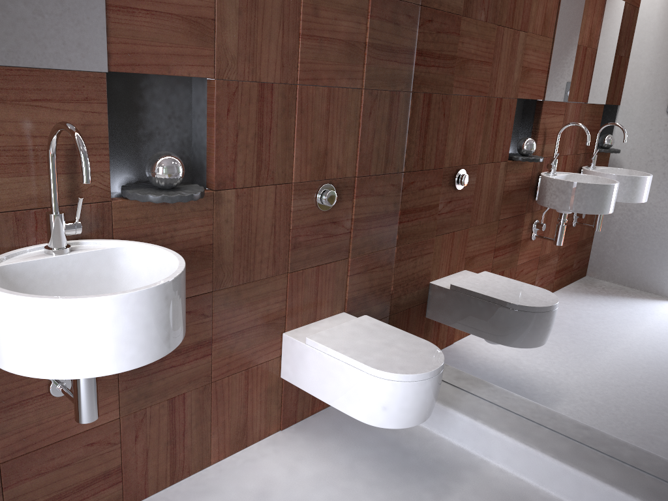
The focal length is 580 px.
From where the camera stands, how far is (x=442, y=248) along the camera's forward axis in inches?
90.5

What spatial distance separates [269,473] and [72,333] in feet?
3.58

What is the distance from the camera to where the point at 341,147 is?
2067 millimetres

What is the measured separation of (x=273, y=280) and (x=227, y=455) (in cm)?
64

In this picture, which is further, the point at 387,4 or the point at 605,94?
the point at 387,4

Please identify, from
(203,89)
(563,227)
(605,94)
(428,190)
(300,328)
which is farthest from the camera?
(428,190)

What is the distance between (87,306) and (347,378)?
997mm

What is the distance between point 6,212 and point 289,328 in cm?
104

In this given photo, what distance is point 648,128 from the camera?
173 cm

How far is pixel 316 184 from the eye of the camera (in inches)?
79.5

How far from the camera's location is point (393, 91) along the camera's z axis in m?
2.19

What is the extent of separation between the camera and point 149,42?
4.79 feet

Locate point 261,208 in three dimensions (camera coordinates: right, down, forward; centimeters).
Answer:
(-23, -14, 187)

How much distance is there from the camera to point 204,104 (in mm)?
1681

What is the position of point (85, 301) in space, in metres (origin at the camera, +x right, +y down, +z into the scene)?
(-0.46, 0.09, 1.08)

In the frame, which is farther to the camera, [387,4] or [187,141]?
[387,4]

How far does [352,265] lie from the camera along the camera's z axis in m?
2.27

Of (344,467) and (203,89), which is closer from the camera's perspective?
(203,89)

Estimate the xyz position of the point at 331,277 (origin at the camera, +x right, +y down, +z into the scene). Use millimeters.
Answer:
(-9, 103, 2201)

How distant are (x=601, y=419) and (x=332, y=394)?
3.02 feet

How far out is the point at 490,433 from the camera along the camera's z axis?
209 centimetres

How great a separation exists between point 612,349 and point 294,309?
3.55 ft

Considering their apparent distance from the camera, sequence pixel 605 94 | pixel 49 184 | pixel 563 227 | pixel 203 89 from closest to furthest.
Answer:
pixel 49 184, pixel 203 89, pixel 605 94, pixel 563 227
